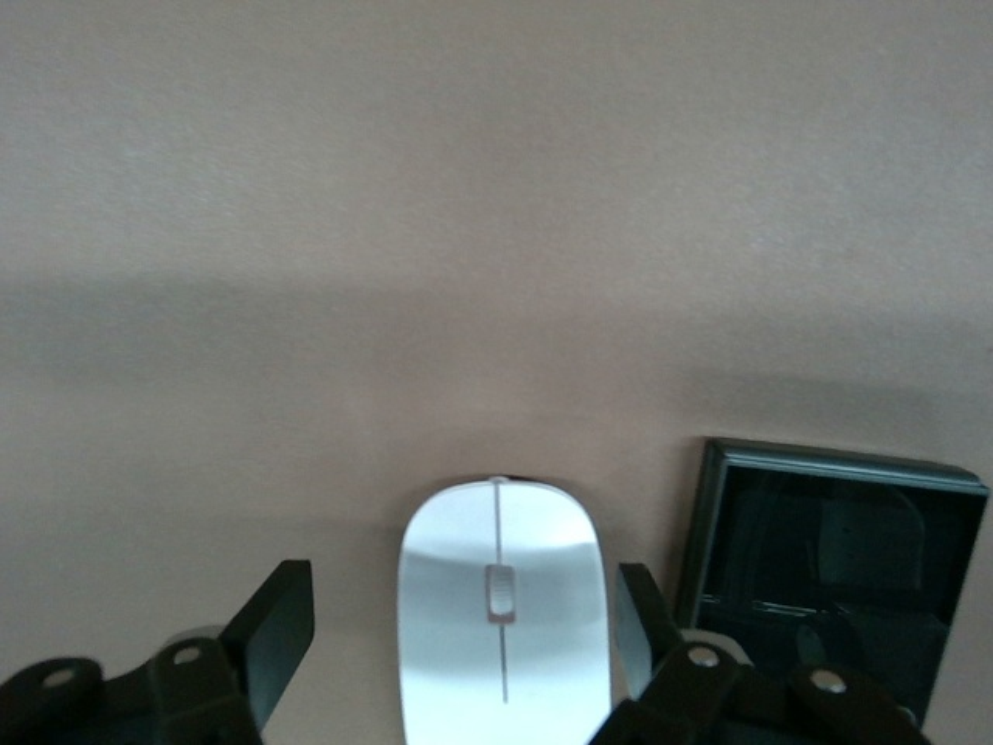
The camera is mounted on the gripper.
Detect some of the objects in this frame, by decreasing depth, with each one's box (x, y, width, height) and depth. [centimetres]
- black glossy box: [675, 439, 313, 281], 16.3 cm
- white computer mouse: [399, 476, 212, 269], 16.0 cm

